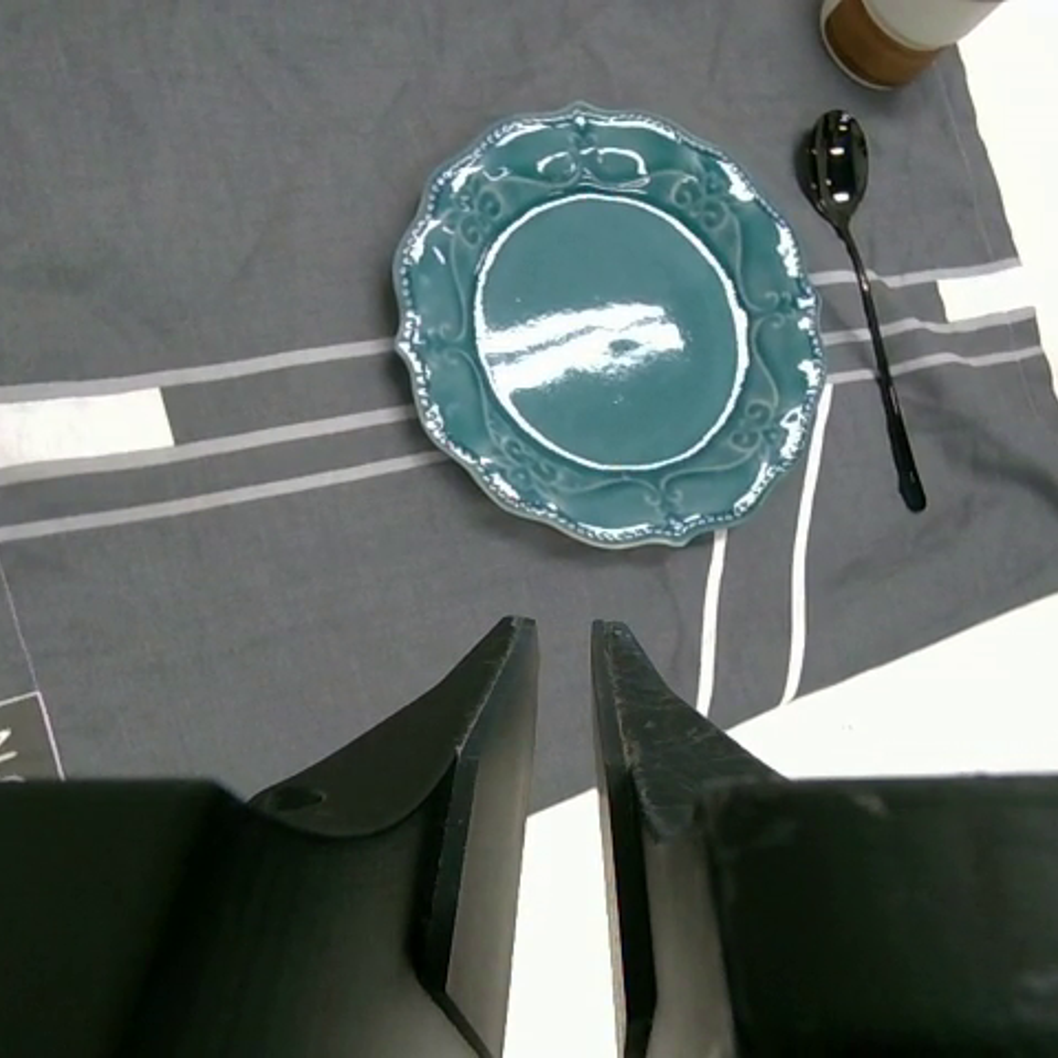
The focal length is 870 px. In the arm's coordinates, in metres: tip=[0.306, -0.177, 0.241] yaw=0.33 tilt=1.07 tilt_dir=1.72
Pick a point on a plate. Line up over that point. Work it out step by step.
Plate: at (598, 331)
Going straight down, the gripper lands at: (415, 657)
Offset right in the image ~ 0.078 m
Offset up in the image ~ 0.149 m
Image right, in the arm's axes = (cos(yaw), sin(yaw)) = (cos(0.33), sin(0.33)) = (0.946, 0.324)
Image up, in the arm's axes = (-sin(yaw), cos(yaw)) = (-0.324, 0.946)
Move = offset right * image right + offset up * image up = 0.078 * (0.946, 0.324) + 0.149 * (-0.324, 0.946) = (0.026, 0.166) m
Target = tip + move = (0.306, -0.177) + (0.026, 0.166) = (0.332, -0.011) m
Distance to move = sqrt(0.026**2 + 0.166**2) = 0.168 m
Lined up before moving (within 0.02 m)? 0.168 >= 0.02, so no
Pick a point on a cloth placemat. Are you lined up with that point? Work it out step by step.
Cloth placemat: at (166, 199)
Going straight down, the gripper lands at: (415, 657)
Offset right in the image ~ -0.106 m
Offset up in the image ~ 0.182 m
Image right, in the arm's axes = (cos(yaw), sin(yaw)) = (cos(0.33), sin(0.33)) = (0.946, 0.324)
Image up, in the arm's axes = (-sin(yaw), cos(yaw)) = (-0.324, 0.946)
Move = offset right * image right + offset up * image up = -0.106 * (0.946, 0.324) + 0.182 * (-0.324, 0.946) = (-0.159, 0.138) m
Target = tip + move = (0.306, -0.177) + (-0.159, 0.138) = (0.147, -0.039) m
Distance to move = sqrt((-0.159)**2 + 0.138**2) = 0.211 m
Lined up (within 0.02 m)? 0.211 >= 0.02, so no
